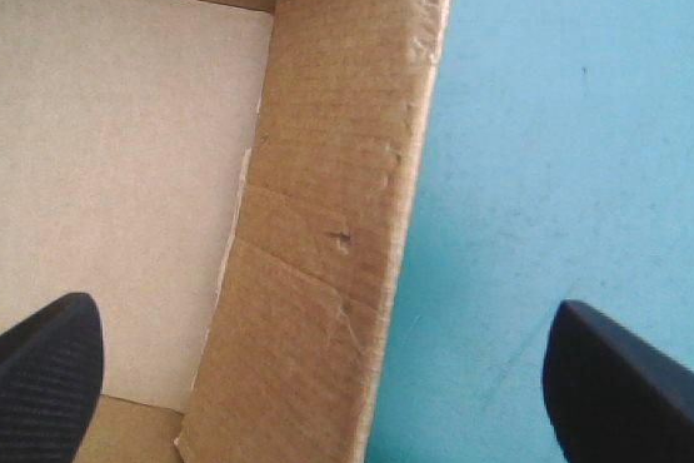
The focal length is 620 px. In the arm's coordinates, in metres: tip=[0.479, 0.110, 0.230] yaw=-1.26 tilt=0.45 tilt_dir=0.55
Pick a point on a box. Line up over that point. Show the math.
Box: at (176, 96)
Spot straight below the gripper: (340, 308)
Offset right in the image ≈ -0.081 m
Offset up in the image ≈ 0.076 m
Image right, in the arm's axes = (cos(yaw), sin(yaw)) = (cos(-1.26), sin(-1.26)) = (0.306, -0.952)
Image up, in the arm's axes = (-sin(yaw), cos(yaw)) = (0.952, 0.306)
Move = offset right × image right + offset up × image up = -0.081 × (0.306, -0.952) + 0.076 × (0.952, 0.306) = (0.048, 0.100) m
Goal = tip + move = (0.479, 0.110) + (0.048, 0.100) = (0.527, 0.210) m
Distance to move = √(0.048² + 0.100²) = 0.111 m
Lined up already (within 0.02 m)? 0.111 ≥ 0.02, so no
